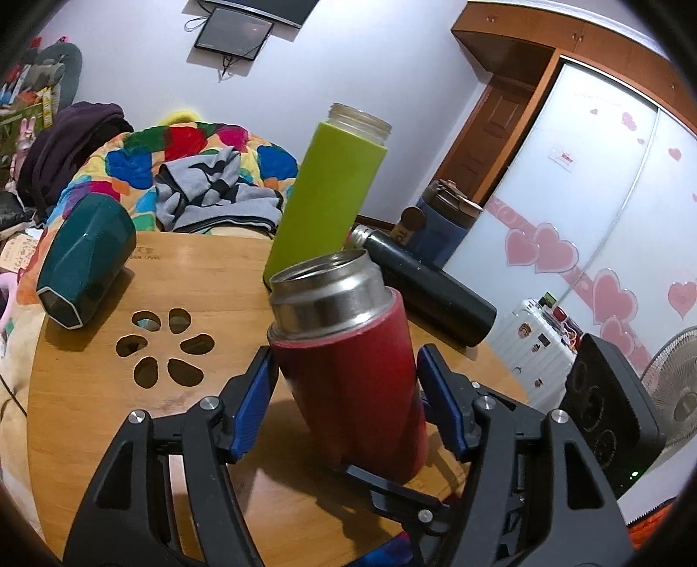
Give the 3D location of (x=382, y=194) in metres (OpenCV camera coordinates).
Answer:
(0.316, -0.839, 2.431)

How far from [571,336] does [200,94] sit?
2221 millimetres

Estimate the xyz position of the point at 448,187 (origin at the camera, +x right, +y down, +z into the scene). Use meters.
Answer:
(0.134, -0.129, 0.329)

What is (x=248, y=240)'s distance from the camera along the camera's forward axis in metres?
0.31

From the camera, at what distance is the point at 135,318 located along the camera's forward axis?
0.522ft

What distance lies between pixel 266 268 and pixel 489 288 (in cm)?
143.6

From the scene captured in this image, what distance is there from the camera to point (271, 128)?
155.7 cm

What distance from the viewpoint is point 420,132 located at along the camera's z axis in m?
2.10

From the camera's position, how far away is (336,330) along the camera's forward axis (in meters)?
0.09

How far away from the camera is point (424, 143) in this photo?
7.236ft

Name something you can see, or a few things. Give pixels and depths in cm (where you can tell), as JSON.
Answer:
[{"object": "round bamboo table", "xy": [87, 384]}, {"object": "standing red flask", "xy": [353, 384], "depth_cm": 9.4}]

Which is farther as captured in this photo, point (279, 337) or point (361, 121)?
point (361, 121)

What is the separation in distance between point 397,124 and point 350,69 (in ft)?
2.16

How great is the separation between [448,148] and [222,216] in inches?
99.43

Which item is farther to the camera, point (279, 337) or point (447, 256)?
point (447, 256)

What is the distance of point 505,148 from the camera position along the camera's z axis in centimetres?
122.9

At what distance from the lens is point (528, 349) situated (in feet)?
2.55

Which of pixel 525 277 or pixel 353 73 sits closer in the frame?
pixel 525 277
